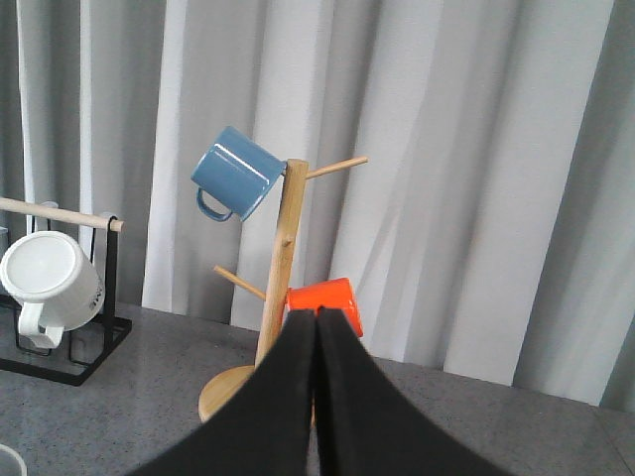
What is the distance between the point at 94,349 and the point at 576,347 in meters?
0.62

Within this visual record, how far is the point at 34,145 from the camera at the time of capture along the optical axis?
68.1cm

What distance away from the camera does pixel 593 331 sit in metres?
0.64

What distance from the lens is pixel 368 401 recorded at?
0.07 metres

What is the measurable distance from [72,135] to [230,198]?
14.70 inches

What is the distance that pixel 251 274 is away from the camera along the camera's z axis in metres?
0.71

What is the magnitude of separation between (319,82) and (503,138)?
23.2 cm

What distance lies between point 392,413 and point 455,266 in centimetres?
62.2

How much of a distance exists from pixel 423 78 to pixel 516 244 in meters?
0.24

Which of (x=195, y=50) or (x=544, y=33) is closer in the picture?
(x=544, y=33)

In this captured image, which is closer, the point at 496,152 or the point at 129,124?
the point at 496,152

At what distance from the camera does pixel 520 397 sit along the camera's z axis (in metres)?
0.66

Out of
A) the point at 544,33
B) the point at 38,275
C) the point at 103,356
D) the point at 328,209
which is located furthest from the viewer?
the point at 328,209

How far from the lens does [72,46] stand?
0.66m

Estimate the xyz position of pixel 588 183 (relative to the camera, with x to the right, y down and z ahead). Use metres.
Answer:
(0.336, -0.052, 0.603)

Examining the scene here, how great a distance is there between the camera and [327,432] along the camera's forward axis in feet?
0.26

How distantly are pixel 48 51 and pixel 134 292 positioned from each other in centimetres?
35.7

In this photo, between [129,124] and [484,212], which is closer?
[484,212]

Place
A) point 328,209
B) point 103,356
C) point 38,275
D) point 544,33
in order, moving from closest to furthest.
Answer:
1. point 38,275
2. point 544,33
3. point 103,356
4. point 328,209

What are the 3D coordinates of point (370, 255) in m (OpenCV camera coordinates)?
(0.075, 0.039, 0.650)

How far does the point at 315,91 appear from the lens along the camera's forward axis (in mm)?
603

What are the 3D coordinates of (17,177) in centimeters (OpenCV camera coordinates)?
(-43.6, -7.3, 72.5)

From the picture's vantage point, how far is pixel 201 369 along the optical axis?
611 mm
